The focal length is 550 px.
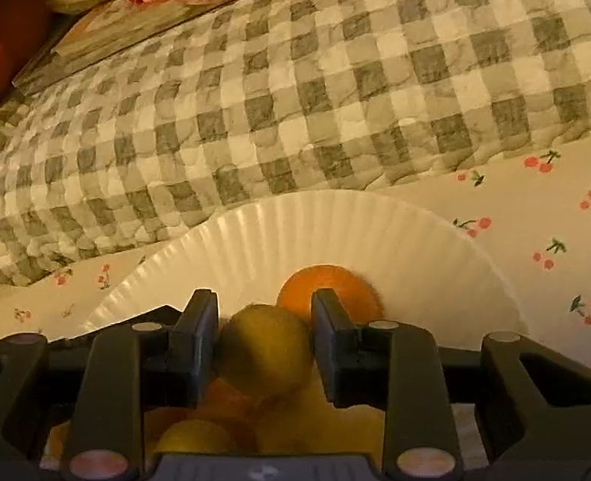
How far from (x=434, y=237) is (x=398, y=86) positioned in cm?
9.4

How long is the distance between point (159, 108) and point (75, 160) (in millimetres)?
68

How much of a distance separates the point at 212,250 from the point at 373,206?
7.8 cm

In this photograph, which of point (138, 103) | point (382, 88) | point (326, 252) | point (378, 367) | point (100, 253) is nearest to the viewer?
point (378, 367)

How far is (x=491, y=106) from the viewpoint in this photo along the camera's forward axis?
0.796ft

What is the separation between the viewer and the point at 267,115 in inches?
11.14

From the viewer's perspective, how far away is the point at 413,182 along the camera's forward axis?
10.62 inches

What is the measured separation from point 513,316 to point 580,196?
93 mm

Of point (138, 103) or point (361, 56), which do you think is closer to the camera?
point (361, 56)

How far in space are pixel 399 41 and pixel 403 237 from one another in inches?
4.32

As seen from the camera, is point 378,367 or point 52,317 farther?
point 52,317

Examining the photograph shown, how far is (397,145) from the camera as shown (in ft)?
0.862

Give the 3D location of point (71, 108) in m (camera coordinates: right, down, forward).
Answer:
(-0.160, -0.092, 0.365)

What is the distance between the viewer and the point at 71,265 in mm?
359

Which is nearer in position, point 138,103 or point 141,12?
point 138,103

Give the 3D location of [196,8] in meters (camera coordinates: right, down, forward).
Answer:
(-0.074, -0.173, 0.385)

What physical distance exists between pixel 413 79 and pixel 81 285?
0.789ft

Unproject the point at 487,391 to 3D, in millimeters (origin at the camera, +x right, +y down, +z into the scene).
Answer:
(32, 26, 87)

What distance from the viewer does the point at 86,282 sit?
34.1cm

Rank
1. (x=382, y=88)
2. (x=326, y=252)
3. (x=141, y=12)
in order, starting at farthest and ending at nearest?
(x=141, y=12)
(x=382, y=88)
(x=326, y=252)

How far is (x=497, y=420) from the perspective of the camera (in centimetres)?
7.9

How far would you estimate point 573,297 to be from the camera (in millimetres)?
198

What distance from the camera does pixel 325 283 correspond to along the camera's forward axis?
18.9cm
